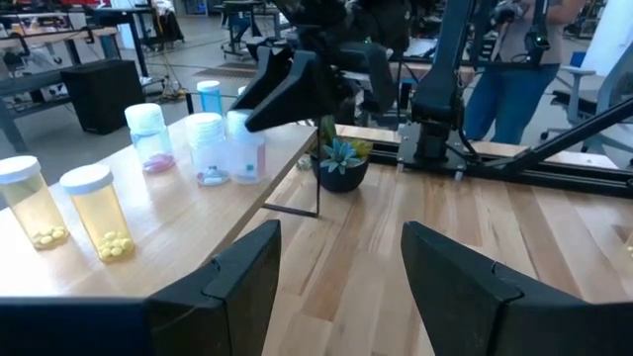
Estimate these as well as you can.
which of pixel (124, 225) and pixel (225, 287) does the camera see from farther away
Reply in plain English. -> Farther: pixel (124, 225)
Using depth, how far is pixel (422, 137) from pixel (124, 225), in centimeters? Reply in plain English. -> 53.5 centimeters or so.
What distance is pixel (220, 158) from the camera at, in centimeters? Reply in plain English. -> I'd say 29.3 centimeters.
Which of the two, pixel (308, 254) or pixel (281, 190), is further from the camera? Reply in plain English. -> Pixel (281, 190), I'd say.
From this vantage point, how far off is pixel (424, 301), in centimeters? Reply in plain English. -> I'd say 9.0 centimeters.
